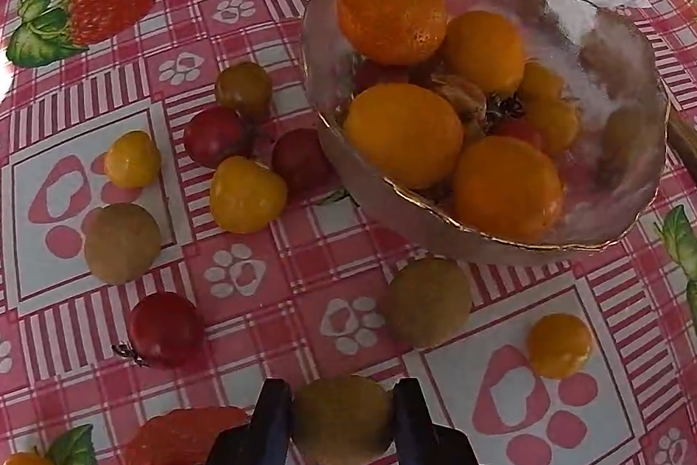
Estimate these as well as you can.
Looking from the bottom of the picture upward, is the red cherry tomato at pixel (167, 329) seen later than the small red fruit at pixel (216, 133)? no
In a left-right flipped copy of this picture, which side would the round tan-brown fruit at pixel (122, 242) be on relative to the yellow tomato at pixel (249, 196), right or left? right
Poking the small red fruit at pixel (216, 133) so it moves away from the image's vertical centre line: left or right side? right
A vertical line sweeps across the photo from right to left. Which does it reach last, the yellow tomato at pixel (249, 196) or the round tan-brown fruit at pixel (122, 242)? the round tan-brown fruit
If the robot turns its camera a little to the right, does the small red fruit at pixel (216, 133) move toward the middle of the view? no
